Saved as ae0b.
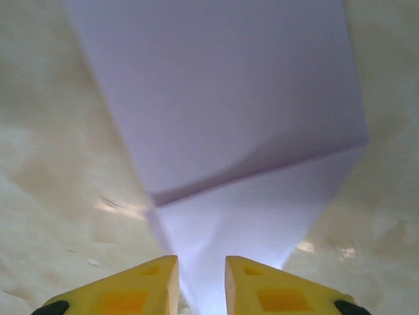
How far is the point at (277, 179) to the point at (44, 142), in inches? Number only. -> 4.9
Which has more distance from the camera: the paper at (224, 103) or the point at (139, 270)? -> paper at (224, 103)
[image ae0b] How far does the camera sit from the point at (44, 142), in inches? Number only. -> 6.1
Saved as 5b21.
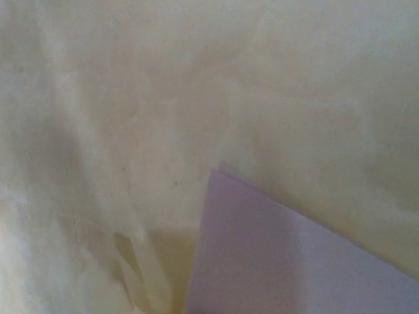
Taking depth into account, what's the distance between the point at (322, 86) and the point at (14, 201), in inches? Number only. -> 5.9
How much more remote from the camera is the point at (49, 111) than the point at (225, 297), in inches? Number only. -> 1.9
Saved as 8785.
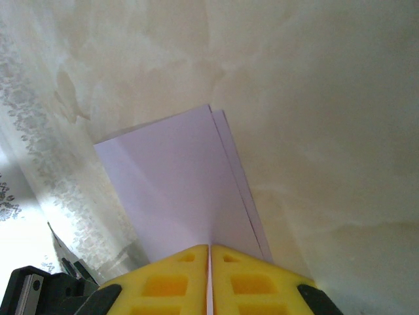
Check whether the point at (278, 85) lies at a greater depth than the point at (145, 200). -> No.
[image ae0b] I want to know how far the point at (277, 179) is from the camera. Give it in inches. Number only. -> 5.3
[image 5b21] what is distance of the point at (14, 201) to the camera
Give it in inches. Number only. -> 6.8
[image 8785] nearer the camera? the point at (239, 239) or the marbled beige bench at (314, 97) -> marbled beige bench at (314, 97)
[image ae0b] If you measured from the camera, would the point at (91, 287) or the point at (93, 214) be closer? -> point at (91, 287)
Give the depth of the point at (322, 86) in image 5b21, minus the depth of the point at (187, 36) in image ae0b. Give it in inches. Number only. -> -2.6
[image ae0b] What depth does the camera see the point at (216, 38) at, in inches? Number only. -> 5.0
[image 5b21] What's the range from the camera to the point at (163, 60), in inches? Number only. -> 3.6
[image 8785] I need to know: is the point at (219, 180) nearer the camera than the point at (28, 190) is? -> Yes.
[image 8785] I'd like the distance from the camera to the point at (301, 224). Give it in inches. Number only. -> 2.3
